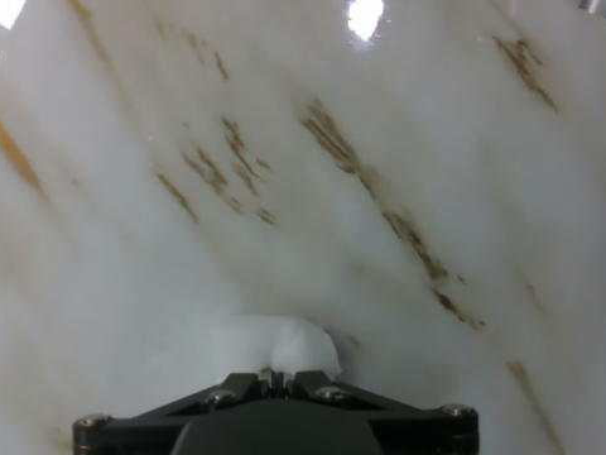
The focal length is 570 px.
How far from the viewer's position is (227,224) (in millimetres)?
263

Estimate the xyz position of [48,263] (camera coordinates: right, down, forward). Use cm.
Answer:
(-11.6, 1.6, 25.8)

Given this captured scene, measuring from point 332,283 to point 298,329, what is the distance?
28mm

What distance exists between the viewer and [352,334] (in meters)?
0.267

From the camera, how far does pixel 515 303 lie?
271 millimetres

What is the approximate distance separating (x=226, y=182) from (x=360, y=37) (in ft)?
0.300

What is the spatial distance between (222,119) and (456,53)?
113 mm

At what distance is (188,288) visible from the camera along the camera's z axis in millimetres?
262

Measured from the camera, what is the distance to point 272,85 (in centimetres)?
26.3

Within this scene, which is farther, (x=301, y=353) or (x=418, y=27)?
(x=418, y=27)

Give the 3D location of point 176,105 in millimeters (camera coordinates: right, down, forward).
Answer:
(-58, -56, 261)

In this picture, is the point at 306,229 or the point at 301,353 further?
the point at 306,229

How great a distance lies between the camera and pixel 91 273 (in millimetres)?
259

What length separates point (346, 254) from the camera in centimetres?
26.6

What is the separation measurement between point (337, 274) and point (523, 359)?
3.75 inches

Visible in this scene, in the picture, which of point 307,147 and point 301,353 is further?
point 307,147

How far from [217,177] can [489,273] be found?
13.4cm

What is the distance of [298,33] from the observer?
263 mm

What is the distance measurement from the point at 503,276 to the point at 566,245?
0.107ft

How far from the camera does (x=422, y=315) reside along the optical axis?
26.9 centimetres

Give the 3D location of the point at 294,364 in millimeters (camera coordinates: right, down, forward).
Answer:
(-3, 57, 236)
